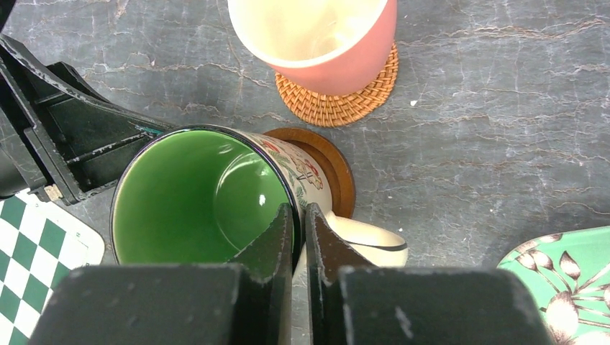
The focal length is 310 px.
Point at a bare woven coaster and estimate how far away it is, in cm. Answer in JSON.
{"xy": [324, 111], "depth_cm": 24.8}
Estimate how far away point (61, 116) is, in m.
0.192
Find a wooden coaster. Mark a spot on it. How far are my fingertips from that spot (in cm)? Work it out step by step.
Where the fingertips would meet: at (301, 209), depth ≈ 14.9 cm
Wooden coaster: at (310, 141), depth ≈ 25.0 cm
Forward = object depth − fingertip depth = 25.0 − 14.9 = 10.1 cm
Right of the fingertips ≈ 0.7 cm
Down from the fingertips ≈ -4.3 cm
Distance = √(forward² + right² + down²) = √(10.1² + 0.7² + (-4.3)²) = 11.0 cm
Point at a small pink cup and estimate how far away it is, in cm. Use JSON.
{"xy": [323, 39], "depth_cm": 24.4}
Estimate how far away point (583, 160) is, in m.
0.201
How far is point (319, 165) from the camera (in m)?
0.223
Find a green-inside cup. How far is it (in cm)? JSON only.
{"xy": [200, 194], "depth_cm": 19.9}
